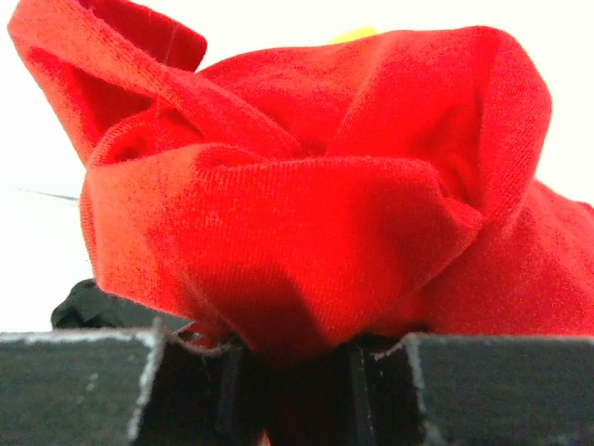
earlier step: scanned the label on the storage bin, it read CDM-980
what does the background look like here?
it's a plain, bright white background.

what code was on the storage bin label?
CDM-980

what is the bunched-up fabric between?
the two gripper fingers

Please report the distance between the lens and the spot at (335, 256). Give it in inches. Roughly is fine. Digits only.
3

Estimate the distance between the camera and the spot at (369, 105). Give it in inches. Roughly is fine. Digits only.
4

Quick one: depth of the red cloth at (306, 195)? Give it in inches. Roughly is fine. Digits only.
3

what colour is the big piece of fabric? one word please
red

